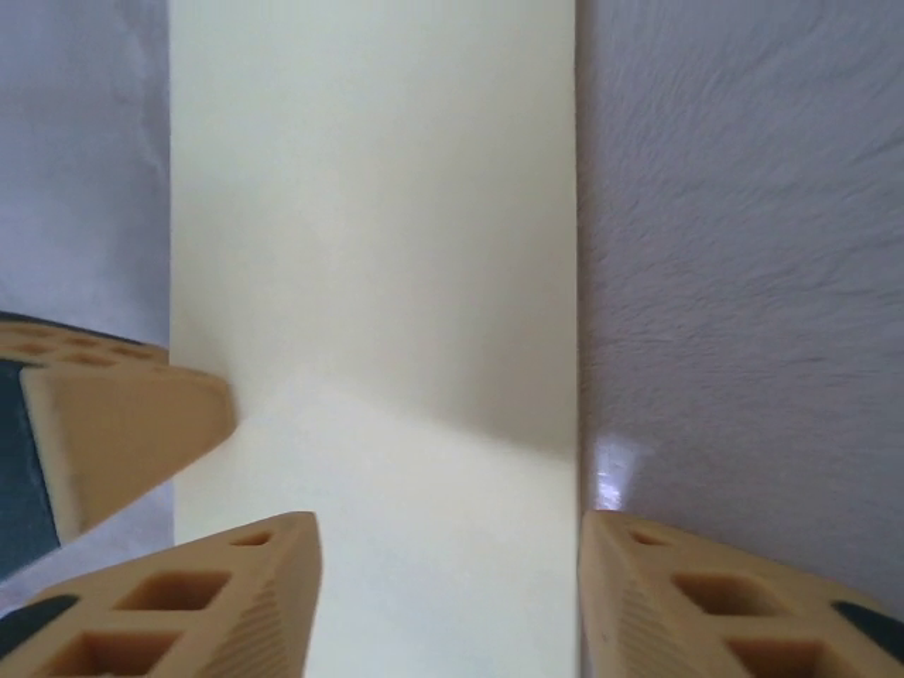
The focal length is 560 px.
Straight-line range from the fingertips to the flat paper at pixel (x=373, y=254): 6 cm.
